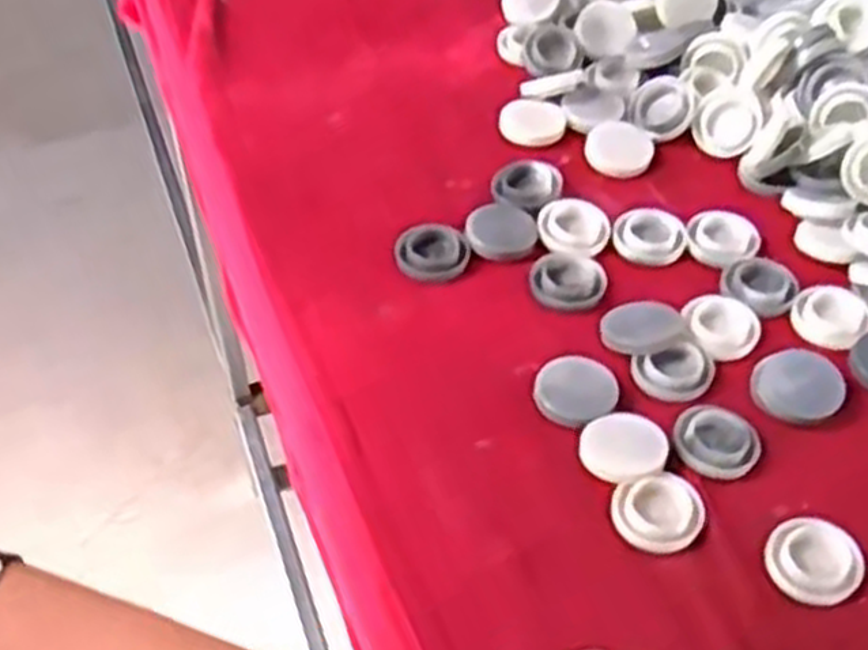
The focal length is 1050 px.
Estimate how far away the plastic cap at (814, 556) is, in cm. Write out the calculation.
Opposite edges: (764, 563), (866, 563)
Real size: about 3.8 cm
Size in pixels = 866 - 764 = 102 px
Depth = focal length * real size / size in pixels = 1050 * 3.8 / 102 = 39.1 cm
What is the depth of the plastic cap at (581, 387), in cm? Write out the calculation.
Opposite edges: (532, 392), (620, 392)
Real size: about 3.7 cm
Size in pixels = 620 - 532 = 88 px
Depth = focal length * real size / size in pixels = 1050 * 3.7 / 88 = 44.1 cm
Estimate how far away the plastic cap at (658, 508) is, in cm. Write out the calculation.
Opposite edges: (609, 514), (706, 514)
Real size: about 3.7 cm
Size in pixels = 706 - 609 = 97 px
Depth = focal length * real size / size in pixels = 1050 * 3.7 / 97 = 40.1 cm
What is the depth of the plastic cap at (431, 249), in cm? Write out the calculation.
Opposite edges: (393, 253), (470, 253)
Real size: about 3.6 cm
Size in pixels = 470 - 393 = 77 px
Depth = focal length * real size / size in pixels = 1050 * 3.6 / 77 = 49.1 cm
